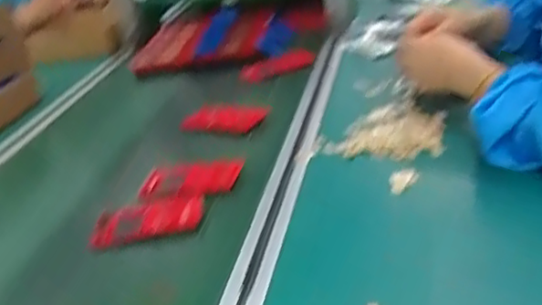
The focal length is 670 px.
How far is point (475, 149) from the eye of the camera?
0.76 metres

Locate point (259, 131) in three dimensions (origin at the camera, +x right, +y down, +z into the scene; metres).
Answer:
(-0.017, -0.030, 0.972)

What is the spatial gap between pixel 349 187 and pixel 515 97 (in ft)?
0.69

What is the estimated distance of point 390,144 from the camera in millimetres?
808

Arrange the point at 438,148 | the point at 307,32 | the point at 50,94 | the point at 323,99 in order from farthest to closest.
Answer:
the point at 307,32 → the point at 50,94 → the point at 323,99 → the point at 438,148

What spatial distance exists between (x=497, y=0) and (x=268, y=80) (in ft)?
1.28

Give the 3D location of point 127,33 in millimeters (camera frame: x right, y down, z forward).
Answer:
(-310, -257, 1434)

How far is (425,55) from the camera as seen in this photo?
0.92 m

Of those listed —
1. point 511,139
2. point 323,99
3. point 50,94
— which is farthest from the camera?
point 50,94

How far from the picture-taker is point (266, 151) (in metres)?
0.97

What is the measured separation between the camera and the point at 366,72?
102.7cm

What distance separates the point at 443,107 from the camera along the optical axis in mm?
896

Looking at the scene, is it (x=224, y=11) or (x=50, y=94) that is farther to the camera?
(x=224, y=11)

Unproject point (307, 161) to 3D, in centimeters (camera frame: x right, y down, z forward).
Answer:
(4.6, 1.1, 82.7)

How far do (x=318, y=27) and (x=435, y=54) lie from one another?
0.49 metres

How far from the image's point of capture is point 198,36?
55.46 inches

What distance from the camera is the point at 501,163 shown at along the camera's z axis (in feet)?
2.42

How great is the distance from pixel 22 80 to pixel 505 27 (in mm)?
782

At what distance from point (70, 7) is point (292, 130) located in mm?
847

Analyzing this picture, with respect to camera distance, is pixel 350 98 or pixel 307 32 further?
pixel 307 32

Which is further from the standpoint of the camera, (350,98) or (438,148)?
(350,98)

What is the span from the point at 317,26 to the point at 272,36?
0.312ft

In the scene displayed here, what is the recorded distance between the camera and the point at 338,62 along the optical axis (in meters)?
1.12
